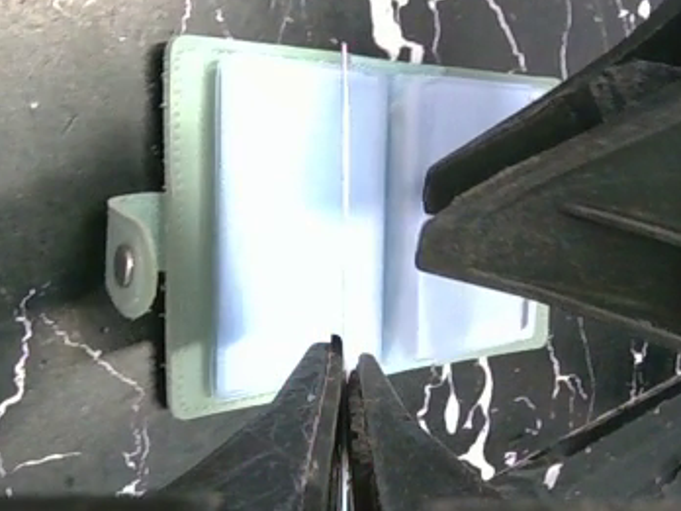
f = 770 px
### What is the distance between the spot at pixel (441, 484) and the spot at pixel (126, 118), measured point to point? [m] Use a full sentence.
The Euclidean distance from the spot at pixel (441, 484) to the spot at pixel (126, 118) measures 0.149 m.

### Range to the spot at pixel (378, 447)? [m] Use a full sentence.
Along the camera's viewing axis, the spot at pixel (378, 447) is 0.094 m out.

### Please report the distance between the lens and the spot at pixel (486, 228). [m] Use a full sentence.
Seen from the camera, the spot at pixel (486, 228) lies at a depth of 0.178 m.

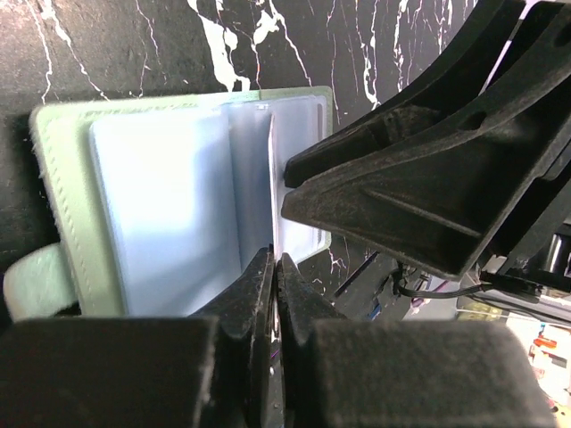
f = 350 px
### What is the distance between the spot at pixel (451, 229) and the spot at pixel (137, 127), measured point to point? [m] Use a full sentence.
The Euclidean distance from the spot at pixel (451, 229) to the spot at pixel (137, 127) measures 0.128 m.

### Range to the spot at pixel (550, 221)? [m] Use a full sentence.
Along the camera's viewing axis, the spot at pixel (550, 221) is 0.131 m out.

### Please report the distance between the lens and the spot at pixel (137, 127). [m] Use a full sentence.
Seen from the camera, the spot at pixel (137, 127) lies at a depth of 0.114 m.

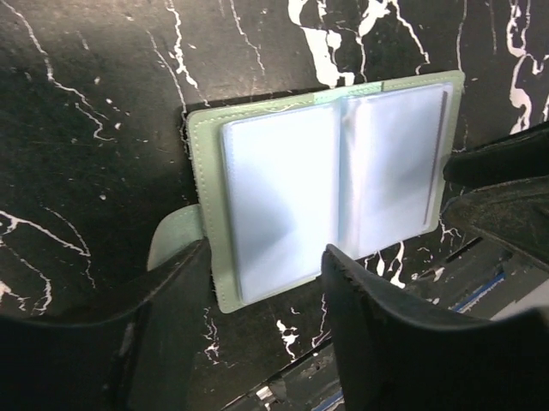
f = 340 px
### What is the distance between the spot at pixel (496, 394) and the spot at pixel (429, 253), measured point to point? [m] Use a full sentence.
The Euclidean distance from the spot at pixel (496, 394) to the spot at pixel (429, 253) measures 0.231 m.

### Range to the spot at pixel (87, 211)? [m] Use a full sentence.
Along the camera's viewing axis, the spot at pixel (87, 211) is 0.133 m out.

### Please report the distance between the lens and the spot at pixel (338, 46). [m] Use a full sentence.
Seen from the camera, the spot at pixel (338, 46) lies at a depth of 0.153 m.

